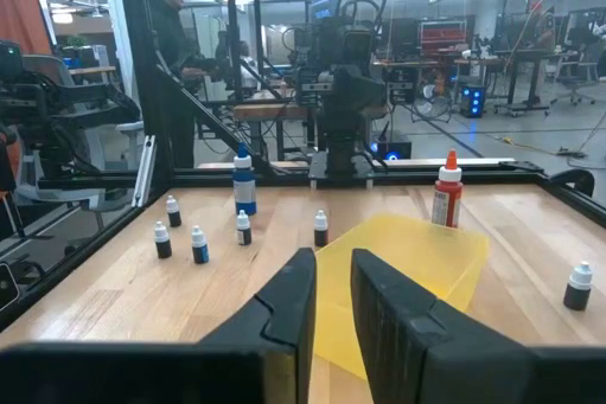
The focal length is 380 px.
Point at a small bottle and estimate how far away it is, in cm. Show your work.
Pixel: (578, 284)
Endpoints: (573, 309), (585, 262)
Span in the image = √((585 − 573)² + (309 − 262)²) = 49 px
Physical span ≈ 4.7 cm
Depth = focal length × physical span ÷ span in the image = 380 × 4.7 ÷ 49 = 36.4 cm
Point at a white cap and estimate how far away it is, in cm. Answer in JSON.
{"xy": [320, 220], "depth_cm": 51.0}
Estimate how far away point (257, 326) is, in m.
0.064
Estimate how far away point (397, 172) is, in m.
0.766
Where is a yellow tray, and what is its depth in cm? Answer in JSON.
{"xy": [439, 254], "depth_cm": 40.3}
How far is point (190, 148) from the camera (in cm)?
85.5
